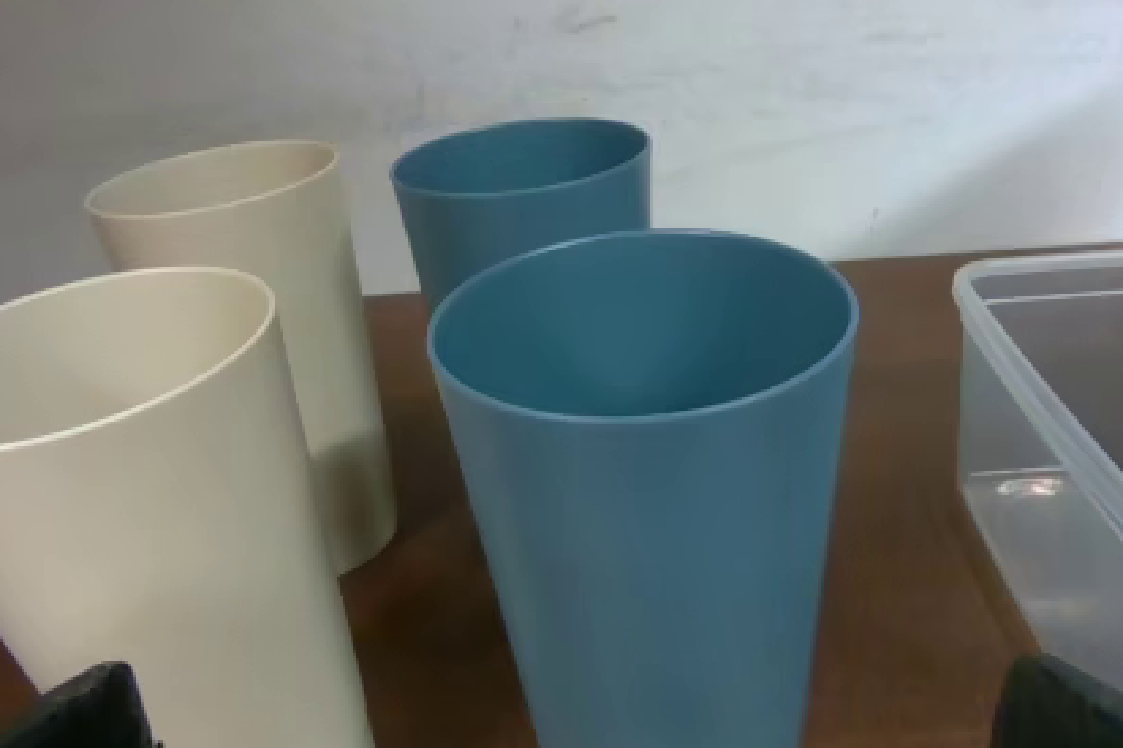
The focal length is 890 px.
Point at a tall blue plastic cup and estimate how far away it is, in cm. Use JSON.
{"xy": [643, 349], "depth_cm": 24.0}
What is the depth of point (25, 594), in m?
0.189
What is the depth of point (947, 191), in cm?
59.1
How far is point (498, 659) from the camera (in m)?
0.331
